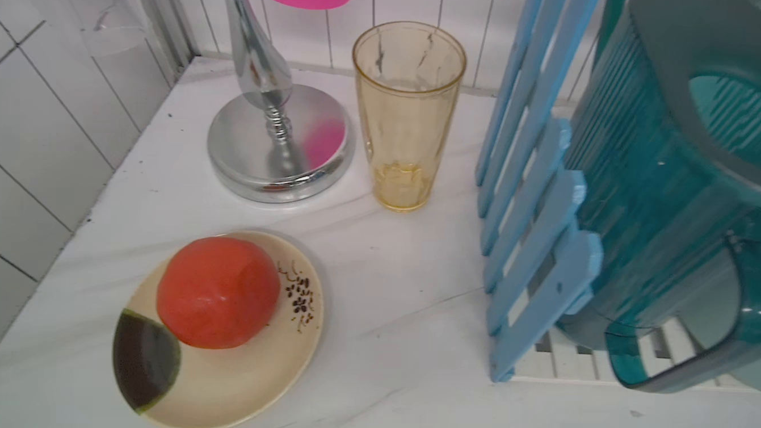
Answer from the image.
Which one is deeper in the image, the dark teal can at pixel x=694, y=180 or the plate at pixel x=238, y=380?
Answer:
the plate
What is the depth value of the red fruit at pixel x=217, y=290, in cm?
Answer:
~25.0cm
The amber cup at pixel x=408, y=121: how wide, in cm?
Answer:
~7.1cm
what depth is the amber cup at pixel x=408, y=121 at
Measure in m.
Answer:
~0.273m
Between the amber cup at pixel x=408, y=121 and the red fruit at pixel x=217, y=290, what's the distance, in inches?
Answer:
~6.7in
